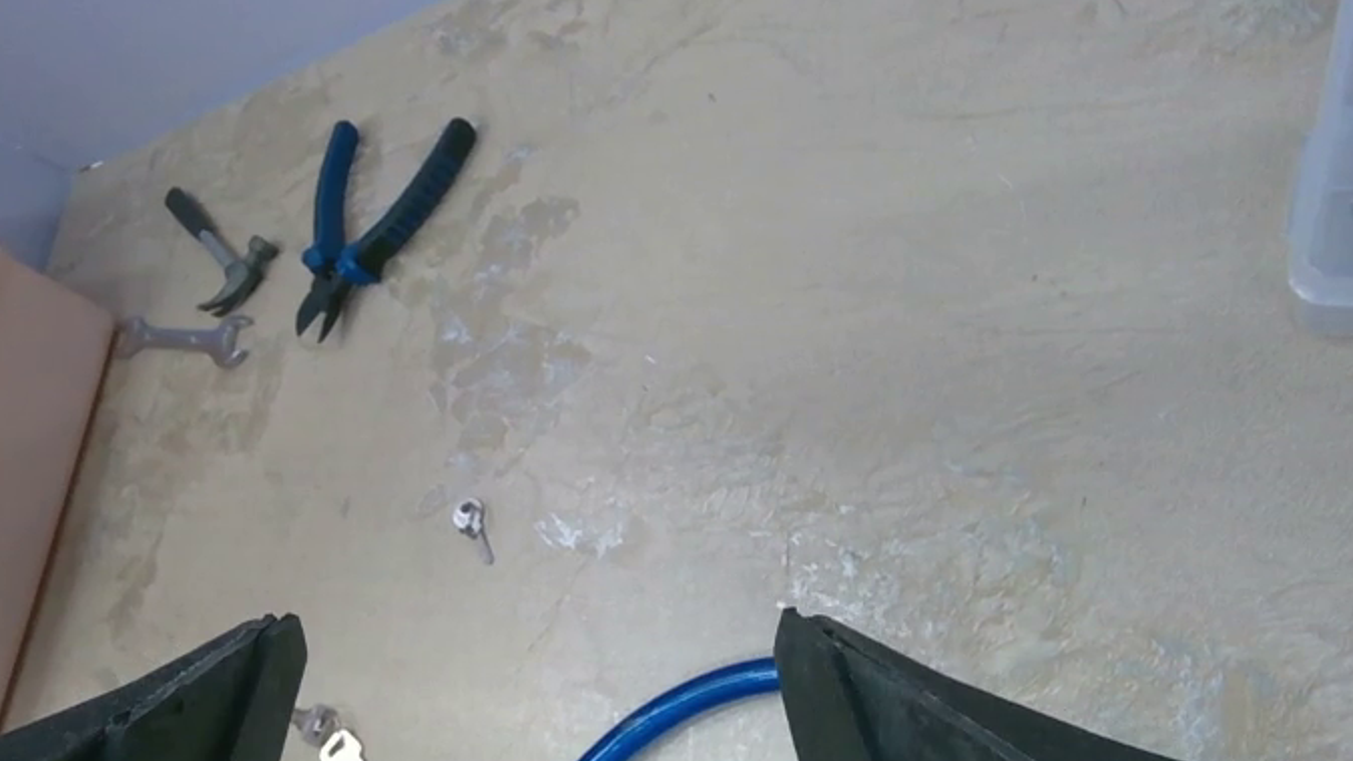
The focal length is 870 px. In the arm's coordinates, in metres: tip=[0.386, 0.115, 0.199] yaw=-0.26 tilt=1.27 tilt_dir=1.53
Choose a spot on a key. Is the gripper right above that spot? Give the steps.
Key: at (342, 749)
Spot straight below the gripper: (866, 697)
Error right in the picture ≈ -0.246 m
Error up in the picture ≈ -0.008 m
Picture right, in the arm's axes = (cos(yaw), sin(yaw)) = (cos(-0.26), sin(-0.26)) = (0.966, -0.257)
Picture up, in the arm's axes = (-sin(yaw), cos(yaw)) = (0.257, 0.966)
Move = error right × picture right + error up × picture up = -0.246 × (0.966, -0.257) + (-0.008) × (0.257, 0.966) = (-0.240, 0.055) m
New position = tip + move = (0.386, 0.115) + (-0.240, 0.055) = (0.146, 0.170) m
Length of the move = √((-0.240)² + 0.055²) = 0.246 m
Lined up (within 0.02 m)? 0.246 ≥ 0.02, so no
